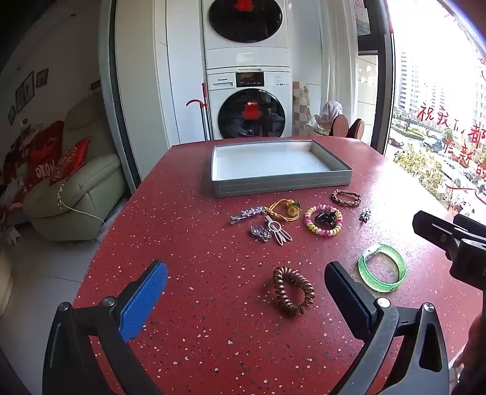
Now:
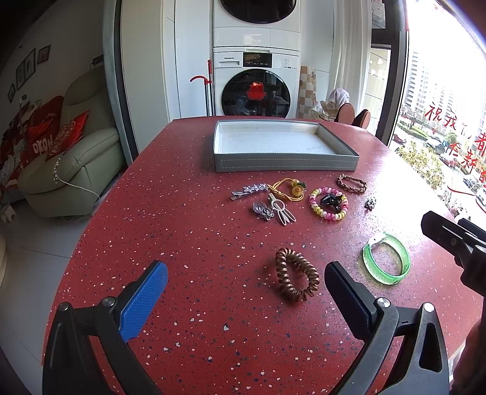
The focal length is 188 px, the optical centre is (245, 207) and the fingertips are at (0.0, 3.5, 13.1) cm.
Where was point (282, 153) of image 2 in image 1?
[277, 175]
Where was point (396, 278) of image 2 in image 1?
[393, 285]
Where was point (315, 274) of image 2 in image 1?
[311, 289]
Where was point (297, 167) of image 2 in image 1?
[292, 187]
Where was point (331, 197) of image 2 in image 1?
[326, 214]
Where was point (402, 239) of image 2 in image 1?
[398, 247]
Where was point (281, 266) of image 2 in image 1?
[278, 283]
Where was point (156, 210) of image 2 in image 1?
[161, 236]
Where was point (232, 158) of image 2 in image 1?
[229, 184]
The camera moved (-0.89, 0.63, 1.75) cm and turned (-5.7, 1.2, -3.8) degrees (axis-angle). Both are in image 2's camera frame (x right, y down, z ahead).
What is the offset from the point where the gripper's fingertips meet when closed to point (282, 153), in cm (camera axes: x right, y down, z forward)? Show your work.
Same point in image 1: (277, 175)
Lens distortion: small
With the camera's turn undone = (277, 175) rotated by (5.7, -1.2, 3.8) degrees = (276, 158)
Parallax in x = 276 - 282 = -6 px, too small to triangulate
Estimated depth ≈ 30.6 cm
Right of the camera ≈ 6.3 cm
Down from the camera ≈ -9.2 cm
From the fingertips = (right, down, depth) - fingertips = (6.3, -9.2, 30.6) - (0.0, 3.5, 13.1) = (6.3, -12.7, 17.5) cm
If I closed now, would that point be between the fingertips? no
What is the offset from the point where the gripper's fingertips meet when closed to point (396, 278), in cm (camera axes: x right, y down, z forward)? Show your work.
Same point in image 1: (393, 285)
Lens distortion: too large to triangulate
Estimated depth ≈ 15.3 cm
Right of the camera ≈ 17.7 cm
Down from the camera ≈ 8.3 cm
From the fingertips = (right, down, depth) - fingertips = (17.7, 8.3, 15.3) - (0.0, 3.5, 13.1) = (17.7, 4.8, 2.2) cm
If I closed now, would that point be between the fingertips? no
